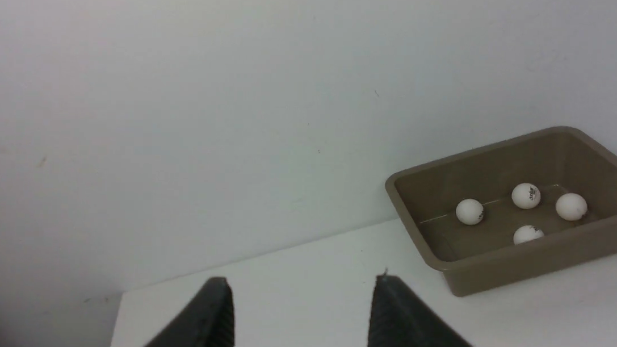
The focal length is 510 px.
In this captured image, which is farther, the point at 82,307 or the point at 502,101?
the point at 82,307

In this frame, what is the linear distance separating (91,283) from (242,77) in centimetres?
43.5

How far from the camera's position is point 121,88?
664 millimetres

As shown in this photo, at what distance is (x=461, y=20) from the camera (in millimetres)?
683

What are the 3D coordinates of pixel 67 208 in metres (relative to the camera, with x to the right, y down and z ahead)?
(-0.356, 0.052, 0.747)

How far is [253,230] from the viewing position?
2.689 feet

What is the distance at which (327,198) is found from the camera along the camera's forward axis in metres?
0.81

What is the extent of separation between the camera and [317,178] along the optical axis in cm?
78.4

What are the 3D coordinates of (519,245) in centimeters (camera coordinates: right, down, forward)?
(25.1, 8.6, 62.1)

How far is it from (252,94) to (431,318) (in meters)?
0.62

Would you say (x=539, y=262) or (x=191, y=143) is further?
(x=191, y=143)

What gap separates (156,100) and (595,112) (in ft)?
2.10

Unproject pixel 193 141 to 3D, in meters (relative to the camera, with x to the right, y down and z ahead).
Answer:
(-0.163, -0.046, 0.719)

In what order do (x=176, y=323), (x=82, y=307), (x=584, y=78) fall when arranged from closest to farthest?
1. (x=176, y=323)
2. (x=584, y=78)
3. (x=82, y=307)

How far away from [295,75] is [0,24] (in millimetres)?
360

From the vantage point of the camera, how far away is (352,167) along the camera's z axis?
2.563ft

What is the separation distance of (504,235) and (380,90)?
282 millimetres

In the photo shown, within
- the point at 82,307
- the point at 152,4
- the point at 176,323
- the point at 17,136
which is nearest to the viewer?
the point at 176,323

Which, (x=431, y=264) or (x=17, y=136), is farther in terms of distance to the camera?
(x=17, y=136)

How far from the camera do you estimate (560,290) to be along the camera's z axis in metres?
0.67

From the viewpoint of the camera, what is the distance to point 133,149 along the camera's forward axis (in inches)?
28.06

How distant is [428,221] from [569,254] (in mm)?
216

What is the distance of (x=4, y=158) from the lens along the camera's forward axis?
0.69 m
